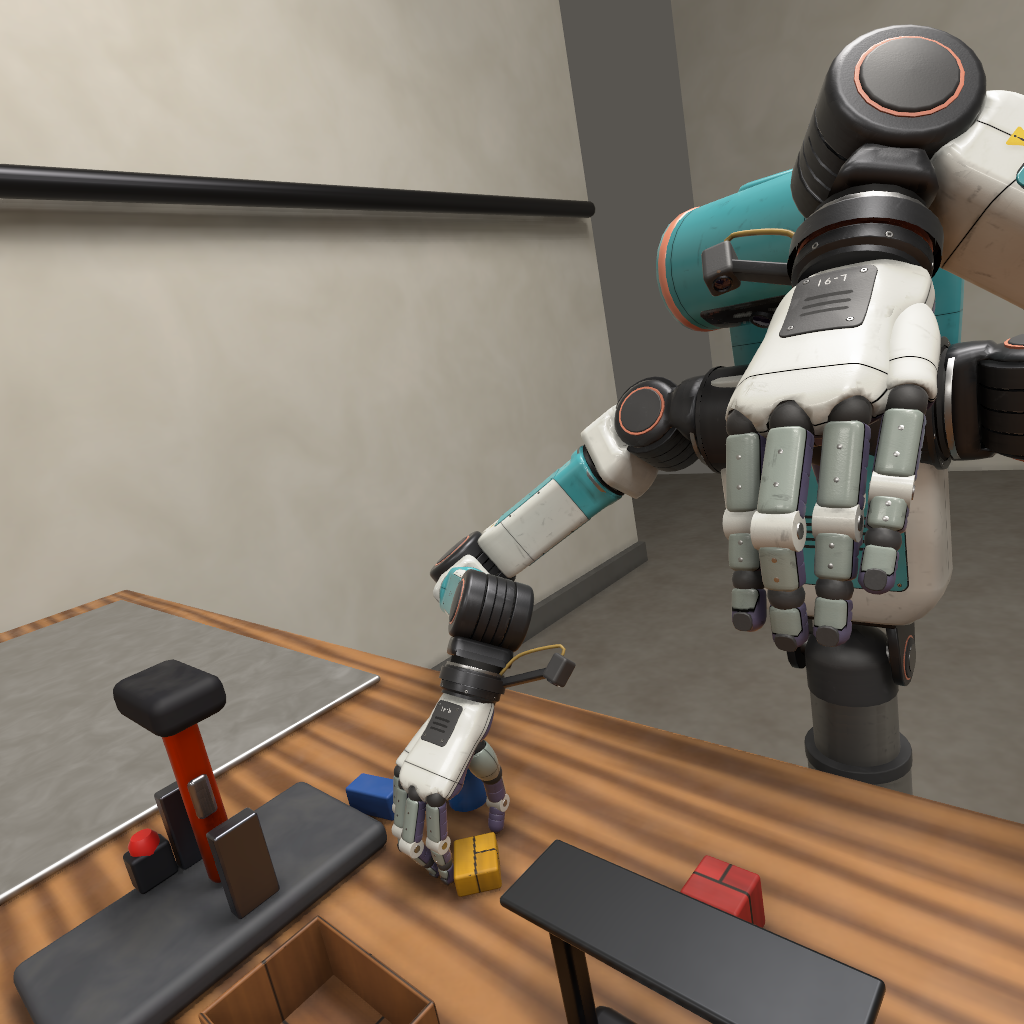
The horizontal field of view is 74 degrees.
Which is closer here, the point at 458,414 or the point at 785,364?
the point at 785,364

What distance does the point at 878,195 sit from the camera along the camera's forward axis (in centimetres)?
30.2

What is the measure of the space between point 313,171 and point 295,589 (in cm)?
150.9

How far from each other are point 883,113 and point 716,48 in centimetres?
582.5

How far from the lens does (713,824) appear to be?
62.8 centimetres

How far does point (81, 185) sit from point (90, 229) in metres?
0.147

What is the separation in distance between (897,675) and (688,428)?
36.7 cm

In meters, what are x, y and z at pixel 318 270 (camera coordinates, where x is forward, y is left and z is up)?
(2.476, 0.705, 0.880)

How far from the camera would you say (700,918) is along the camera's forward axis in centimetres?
37.3

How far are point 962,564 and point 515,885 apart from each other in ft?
11.615

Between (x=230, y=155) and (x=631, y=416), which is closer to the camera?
(x=631, y=416)

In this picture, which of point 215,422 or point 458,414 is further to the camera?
point 458,414

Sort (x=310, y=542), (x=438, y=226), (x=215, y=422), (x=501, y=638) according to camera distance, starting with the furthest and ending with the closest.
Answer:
1. (x=438, y=226)
2. (x=310, y=542)
3. (x=215, y=422)
4. (x=501, y=638)

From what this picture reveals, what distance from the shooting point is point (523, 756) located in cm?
78.9

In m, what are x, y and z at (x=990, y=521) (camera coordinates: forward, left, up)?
(3.710, -2.614, -0.052)

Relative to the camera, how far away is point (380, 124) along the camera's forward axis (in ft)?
8.753

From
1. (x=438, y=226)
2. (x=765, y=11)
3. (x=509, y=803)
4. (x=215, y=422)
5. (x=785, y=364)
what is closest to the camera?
(x=785, y=364)

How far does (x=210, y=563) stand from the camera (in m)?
2.203

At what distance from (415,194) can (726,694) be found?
224.9 centimetres

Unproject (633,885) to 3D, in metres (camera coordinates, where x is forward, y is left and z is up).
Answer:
(0.404, -0.072, -0.222)

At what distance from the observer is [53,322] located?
1871mm

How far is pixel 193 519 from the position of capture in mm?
2160

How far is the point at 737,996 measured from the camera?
32.7 cm
